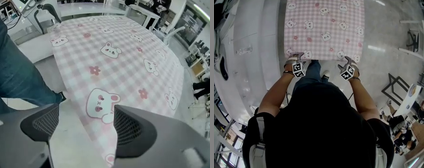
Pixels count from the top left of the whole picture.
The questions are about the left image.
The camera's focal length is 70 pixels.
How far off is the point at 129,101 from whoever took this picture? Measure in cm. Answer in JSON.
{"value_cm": 19.9}
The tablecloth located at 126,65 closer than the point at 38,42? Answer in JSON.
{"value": true}
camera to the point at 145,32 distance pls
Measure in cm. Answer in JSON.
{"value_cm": 43.1}
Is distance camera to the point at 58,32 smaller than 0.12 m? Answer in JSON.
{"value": false}
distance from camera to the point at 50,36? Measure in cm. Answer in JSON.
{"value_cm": 21.1}
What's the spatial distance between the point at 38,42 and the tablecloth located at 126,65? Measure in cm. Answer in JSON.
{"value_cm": 134.9}
